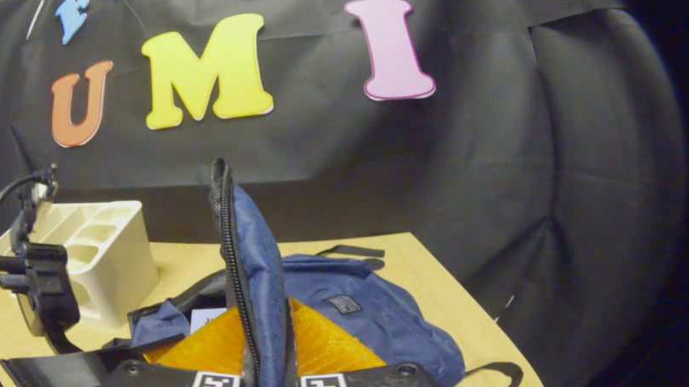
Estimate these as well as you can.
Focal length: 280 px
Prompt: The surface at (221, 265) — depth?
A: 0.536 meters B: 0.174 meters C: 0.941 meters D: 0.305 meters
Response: A: 0.536 meters

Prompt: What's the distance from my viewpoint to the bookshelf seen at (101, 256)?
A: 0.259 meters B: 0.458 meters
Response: A: 0.259 meters

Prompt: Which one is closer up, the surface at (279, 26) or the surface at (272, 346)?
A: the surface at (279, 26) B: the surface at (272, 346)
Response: B: the surface at (272, 346)

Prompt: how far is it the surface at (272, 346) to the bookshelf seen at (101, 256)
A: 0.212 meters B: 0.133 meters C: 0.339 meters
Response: C: 0.339 meters

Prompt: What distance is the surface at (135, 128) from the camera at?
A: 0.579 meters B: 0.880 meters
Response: A: 0.579 meters

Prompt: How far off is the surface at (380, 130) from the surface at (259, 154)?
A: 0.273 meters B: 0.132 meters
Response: A: 0.273 meters

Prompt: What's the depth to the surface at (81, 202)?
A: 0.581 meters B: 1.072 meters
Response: A: 0.581 meters

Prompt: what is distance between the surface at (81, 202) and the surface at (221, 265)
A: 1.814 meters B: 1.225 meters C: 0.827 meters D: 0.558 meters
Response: D: 0.558 meters

